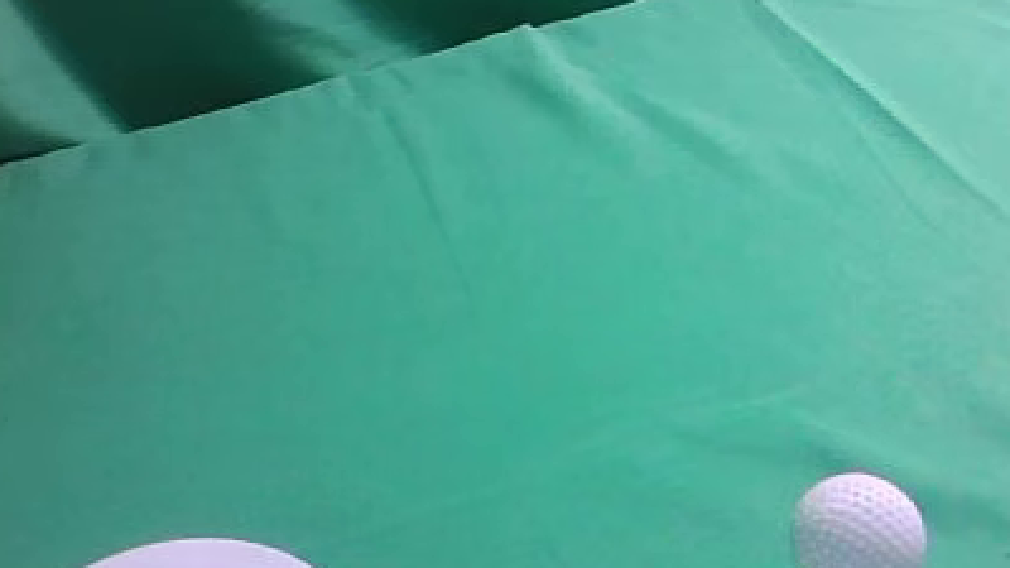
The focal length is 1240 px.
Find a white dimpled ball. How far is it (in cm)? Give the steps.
Location: (857, 528)
Opposite edges: (796, 540), (925, 540)
Span in the image = 925 − 796 = 129 px
True span ≈ 3.7 cm
Distance = focal length × true span / span in the image = 1240 × 3.7 / 129 = 35.6 cm
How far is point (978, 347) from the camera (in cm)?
47.3
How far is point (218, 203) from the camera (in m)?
0.640
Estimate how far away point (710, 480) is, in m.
0.437
